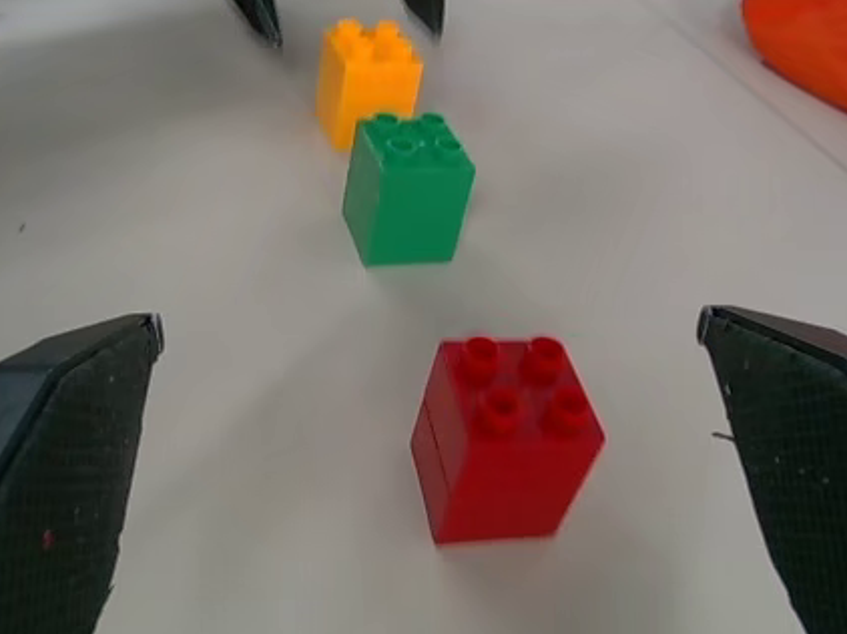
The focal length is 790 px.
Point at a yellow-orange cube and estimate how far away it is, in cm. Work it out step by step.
Position in the image: (368, 77)
Edges: (320, 83), (418, 88)
Size in pixels = sqrt((418 - 320)^2 + (88 - 83)^2) = 98 px
Physical size: about 4.0 cm
Depth = focal length * physical size / size in pixels = 790 * 4.0 / 98 = 32.2 cm
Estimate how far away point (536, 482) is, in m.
0.180
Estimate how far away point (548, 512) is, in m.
0.189
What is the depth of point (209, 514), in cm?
18.7
